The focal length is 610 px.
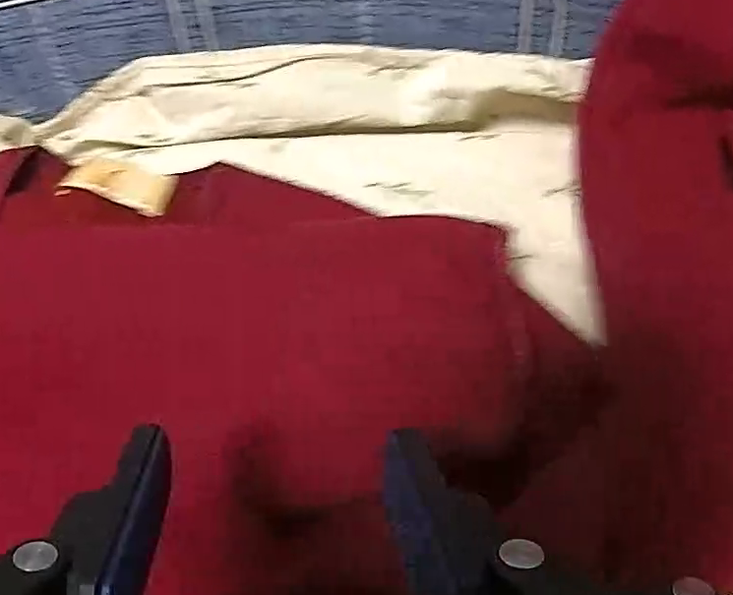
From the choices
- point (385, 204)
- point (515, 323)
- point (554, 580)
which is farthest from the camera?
point (385, 204)

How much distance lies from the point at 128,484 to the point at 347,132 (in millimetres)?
203

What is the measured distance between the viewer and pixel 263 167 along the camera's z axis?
245 millimetres

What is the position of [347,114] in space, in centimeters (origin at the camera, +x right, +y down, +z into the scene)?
(-0.7, -8.0, 26.0)

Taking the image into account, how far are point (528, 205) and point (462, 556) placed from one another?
16.4 cm

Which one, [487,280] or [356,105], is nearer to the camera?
[487,280]

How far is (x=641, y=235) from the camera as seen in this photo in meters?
0.20

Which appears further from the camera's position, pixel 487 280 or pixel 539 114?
pixel 539 114

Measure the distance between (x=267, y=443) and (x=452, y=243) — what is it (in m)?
0.08

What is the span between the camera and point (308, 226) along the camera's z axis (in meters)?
0.20

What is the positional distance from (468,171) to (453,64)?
5.8 centimetres

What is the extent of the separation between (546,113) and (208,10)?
164 millimetres

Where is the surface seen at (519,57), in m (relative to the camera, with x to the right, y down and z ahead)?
(0.073, -0.107, 0.259)

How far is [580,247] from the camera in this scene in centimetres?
20.9

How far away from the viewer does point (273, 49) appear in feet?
0.86

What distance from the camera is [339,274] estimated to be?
0.18m

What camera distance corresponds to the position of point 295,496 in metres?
0.15

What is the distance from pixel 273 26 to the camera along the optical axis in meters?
0.27

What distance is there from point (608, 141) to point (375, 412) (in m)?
0.15

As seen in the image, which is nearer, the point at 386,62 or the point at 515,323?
the point at 515,323

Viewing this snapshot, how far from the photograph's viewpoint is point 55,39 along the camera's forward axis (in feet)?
0.87

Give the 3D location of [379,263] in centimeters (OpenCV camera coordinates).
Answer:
(0.4, -1.0, 18.1)

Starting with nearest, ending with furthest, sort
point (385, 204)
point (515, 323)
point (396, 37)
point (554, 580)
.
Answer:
point (554, 580) < point (515, 323) < point (385, 204) < point (396, 37)
